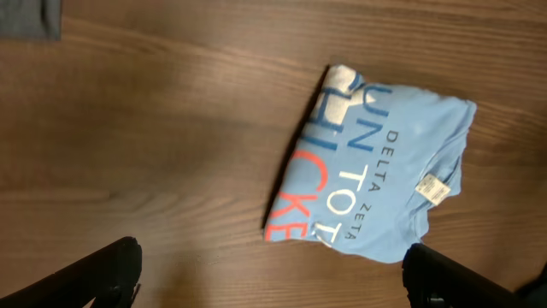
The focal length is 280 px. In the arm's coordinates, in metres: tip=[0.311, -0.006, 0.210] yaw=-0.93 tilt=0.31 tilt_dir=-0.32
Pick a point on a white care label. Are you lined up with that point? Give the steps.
White care label: at (432, 188)
Where the gripper would land: (221, 130)
Gap right in the image ≈ 0.245 m
Gap up in the image ≈ -0.072 m
Image right, in the arm's axes = (cos(yaw), sin(yaw)) = (cos(-0.93), sin(-0.93)) = (0.598, -0.802)
Image up, in the arm's axes = (-sin(yaw), cos(yaw)) = (0.802, 0.598)
Move = gap right × image right + gap up × image up = 0.245 × (0.598, -0.802) + (-0.072) × (0.802, 0.598) = (0.089, -0.240) m
Target = tip + move = (0.311, -0.006) + (0.089, -0.240) = (0.400, -0.246) m
Length of the move = √(0.089² + (-0.240)²) = 0.256 m
Lined up (within 0.02 m)? 0.256 ≥ 0.02, so no
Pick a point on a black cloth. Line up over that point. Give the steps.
Black cloth: at (29, 16)
Where the gripper would land: (221, 130)
Gap right in the image ≈ -0.152 m
Gap up in the image ≈ 0.104 m
Image right, in the arm's axes = (cos(yaw), sin(yaw)) = (cos(-0.93), sin(-0.93)) = (0.598, -0.802)
Image up, in the arm's axes = (-sin(yaw), cos(yaw)) = (0.802, 0.598)
Move = gap right × image right + gap up × image up = -0.152 × (0.598, -0.802) + 0.104 × (0.802, 0.598) = (-0.007, 0.184) m
Target = tip + move = (0.311, -0.006) + (-0.007, 0.184) = (0.304, 0.178) m
Length of the move = √((-0.007)² + 0.184²) = 0.184 m
Lined up before moving (within 0.02 m)? 0.184 ≥ 0.02, so no
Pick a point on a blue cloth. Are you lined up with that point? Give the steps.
Blue cloth: at (385, 133)
Where the gripper would land: (221, 130)
Gap right in the image ≈ 0.173 m
Gap up in the image ≈ -0.002 m
Image right, in the arm's axes = (cos(yaw), sin(yaw)) = (cos(-0.93), sin(-0.93)) = (0.598, -0.802)
Image up, in the arm's axes = (-sin(yaw), cos(yaw)) = (0.802, 0.598)
Move = gap right × image right + gap up × image up = 0.173 × (0.598, -0.802) + (-0.002) × (0.802, 0.598) = (0.102, -0.140) m
Target = tip + move = (0.311, -0.006) + (0.102, -0.140) = (0.413, -0.146) m
Length of the move = √(0.102² + (-0.140)²) = 0.173 m
Lined up (within 0.02 m)? 0.173 ≥ 0.02, so no
